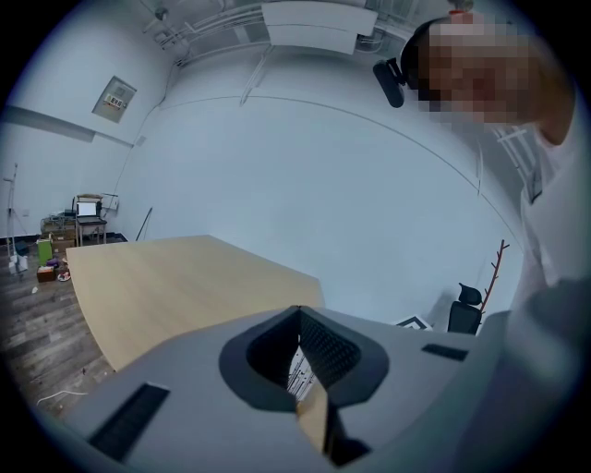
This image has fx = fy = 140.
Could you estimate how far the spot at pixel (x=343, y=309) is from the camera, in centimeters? Roughly 103.0 centimetres.
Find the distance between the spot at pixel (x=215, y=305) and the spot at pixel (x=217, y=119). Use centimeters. Somewhere around 157.5 centimetres.
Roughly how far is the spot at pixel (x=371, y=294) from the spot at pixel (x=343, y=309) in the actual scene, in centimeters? Approximately 25.4 centimetres.
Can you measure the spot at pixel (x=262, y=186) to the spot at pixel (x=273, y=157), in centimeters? Best guess: 24.3 centimetres.
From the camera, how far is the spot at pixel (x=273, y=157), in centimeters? Looks like 98.6 centimetres.
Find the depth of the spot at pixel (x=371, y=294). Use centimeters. Approximately 99.3 centimetres.
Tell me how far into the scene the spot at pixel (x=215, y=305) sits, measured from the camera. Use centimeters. The depth is 39.9 centimetres.
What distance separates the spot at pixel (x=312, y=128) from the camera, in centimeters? 93.3 centimetres or so.
